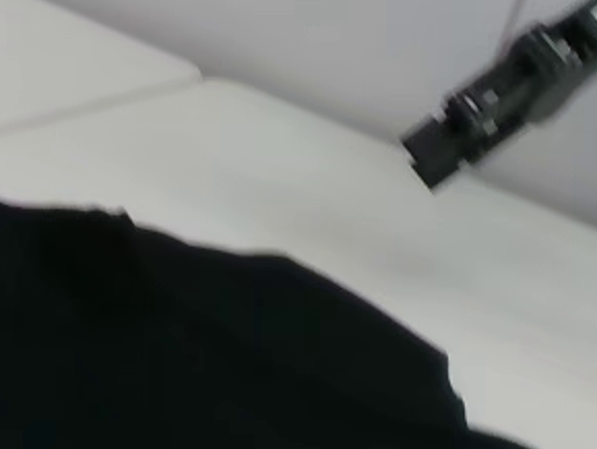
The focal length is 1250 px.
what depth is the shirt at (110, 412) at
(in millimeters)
443mm
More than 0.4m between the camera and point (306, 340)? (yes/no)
yes
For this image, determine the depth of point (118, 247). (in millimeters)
552mm
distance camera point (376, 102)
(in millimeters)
893mm
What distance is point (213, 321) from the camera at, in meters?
0.528m
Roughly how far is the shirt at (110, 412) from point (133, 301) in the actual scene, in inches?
3.3in
